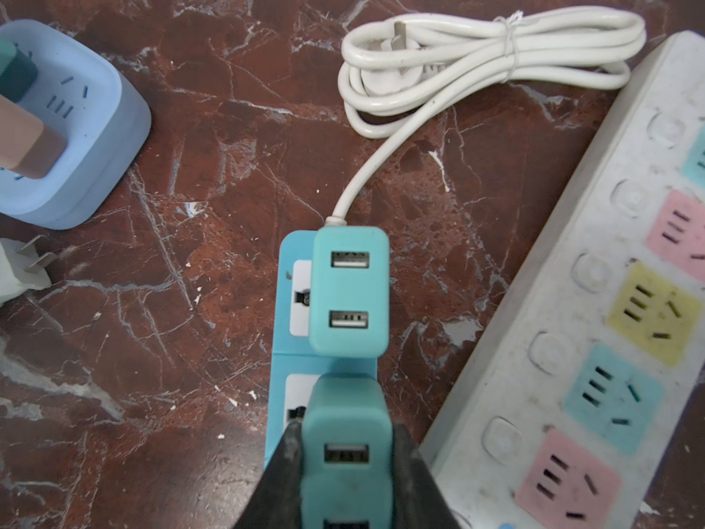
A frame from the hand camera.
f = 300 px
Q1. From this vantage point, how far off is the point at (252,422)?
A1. 16.0 cm

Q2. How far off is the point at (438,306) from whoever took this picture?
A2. 17.2 cm

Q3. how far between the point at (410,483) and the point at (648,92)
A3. 21.7 cm

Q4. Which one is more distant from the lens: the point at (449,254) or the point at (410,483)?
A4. the point at (449,254)

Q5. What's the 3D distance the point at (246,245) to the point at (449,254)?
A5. 12.1 cm

